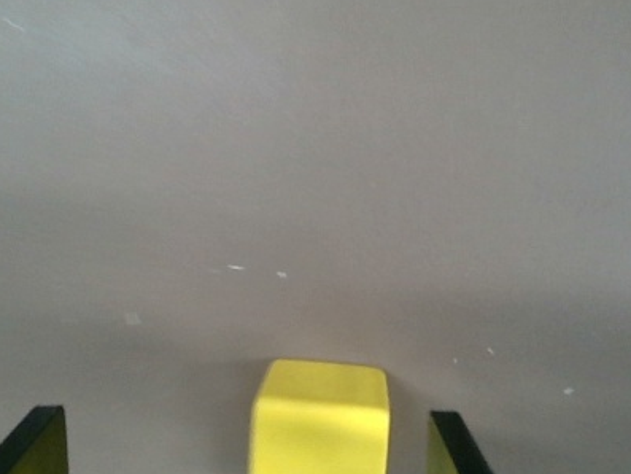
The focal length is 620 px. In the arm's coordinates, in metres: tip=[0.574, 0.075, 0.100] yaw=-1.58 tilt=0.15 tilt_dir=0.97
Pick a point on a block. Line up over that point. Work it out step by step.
Block: pixel (320, 449)
Going straight down, the gripper lands at: (295, 331)
Offset right in the image ≈ 0.014 m
Offset up in the image ≈ -0.030 m
Image right, in the arm's axes = (cos(yaw), sin(yaw)) = (cos(-1.58), sin(-1.58)) = (-0.009, -1.000)
Image up, in the arm's axes = (-sin(yaw), cos(yaw)) = (1.000, -0.009)
Move = offset right · image right + offset up · image up = 0.014 · (-0.009, -1.000) + (-0.030) · (1.000, -0.009) = (-0.030, -0.014) m
New position = tip + move = (0.574, 0.075) + (-0.030, -0.014) = (0.544, 0.061) m
Length of the move = √((-0.030)² + (-0.014)²) = 0.033 m
Lined up before moving (within 0.02 m)? 0.033 ≥ 0.02, so no
